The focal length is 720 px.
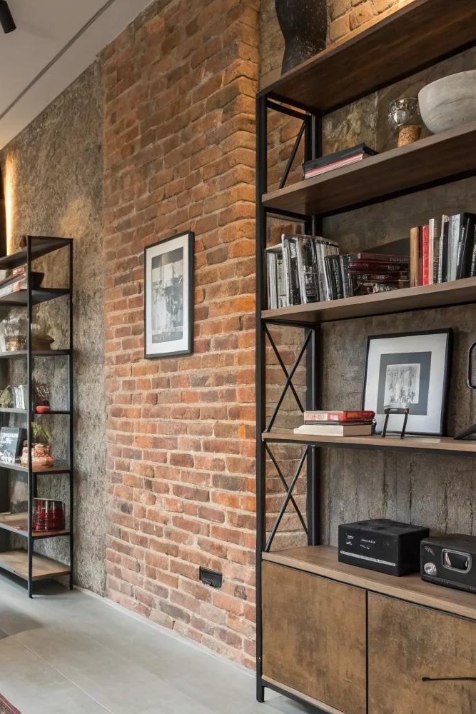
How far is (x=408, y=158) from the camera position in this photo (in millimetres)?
2185

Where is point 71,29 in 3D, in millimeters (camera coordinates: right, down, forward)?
(-890, -1748, 3918)

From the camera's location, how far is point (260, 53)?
314cm

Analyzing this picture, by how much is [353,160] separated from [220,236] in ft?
3.03

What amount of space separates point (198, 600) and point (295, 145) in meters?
2.02

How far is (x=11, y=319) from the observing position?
5618mm

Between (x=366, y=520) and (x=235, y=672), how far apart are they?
0.96 m

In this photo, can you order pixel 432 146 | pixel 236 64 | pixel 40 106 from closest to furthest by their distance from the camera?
pixel 432 146, pixel 236 64, pixel 40 106

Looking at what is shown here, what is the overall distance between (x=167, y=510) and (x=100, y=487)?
812 mm

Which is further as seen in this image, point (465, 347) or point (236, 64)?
point (236, 64)

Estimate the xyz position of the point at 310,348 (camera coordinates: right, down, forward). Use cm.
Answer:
(29, -4, 292)

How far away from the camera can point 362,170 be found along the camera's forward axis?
7.61 feet

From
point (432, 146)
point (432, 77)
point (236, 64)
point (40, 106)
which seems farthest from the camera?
point (40, 106)

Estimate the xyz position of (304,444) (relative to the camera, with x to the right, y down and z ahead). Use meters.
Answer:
(0.26, 0.34, 2.81)

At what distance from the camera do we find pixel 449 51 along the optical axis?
2.36 m

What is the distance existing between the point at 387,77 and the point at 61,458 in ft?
10.4

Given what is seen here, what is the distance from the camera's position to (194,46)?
3366 millimetres

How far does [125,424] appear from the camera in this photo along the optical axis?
3936 millimetres

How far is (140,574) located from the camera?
374 cm

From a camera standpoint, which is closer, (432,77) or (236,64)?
(432,77)

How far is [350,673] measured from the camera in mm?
2285

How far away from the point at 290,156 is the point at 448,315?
1012mm

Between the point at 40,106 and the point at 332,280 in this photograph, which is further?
the point at 40,106
